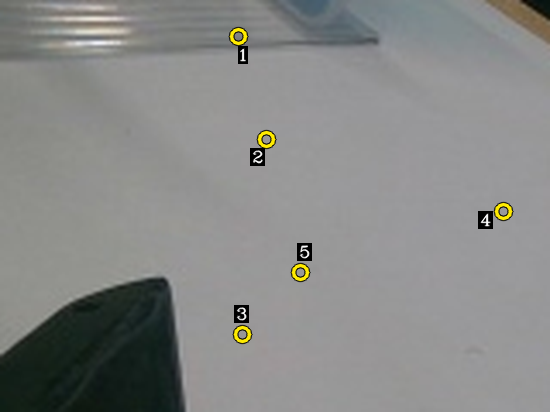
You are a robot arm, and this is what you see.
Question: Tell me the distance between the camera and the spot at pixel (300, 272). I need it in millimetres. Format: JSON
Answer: {"answer_mm": 250}

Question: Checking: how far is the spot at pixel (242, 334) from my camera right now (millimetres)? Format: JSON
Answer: {"answer_mm": 223}

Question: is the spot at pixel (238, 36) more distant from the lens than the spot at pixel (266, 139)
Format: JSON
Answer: {"answer": true}

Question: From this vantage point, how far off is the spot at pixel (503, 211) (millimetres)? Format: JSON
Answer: {"answer_mm": 306}

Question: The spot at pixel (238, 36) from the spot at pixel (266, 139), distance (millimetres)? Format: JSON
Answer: {"answer_mm": 86}

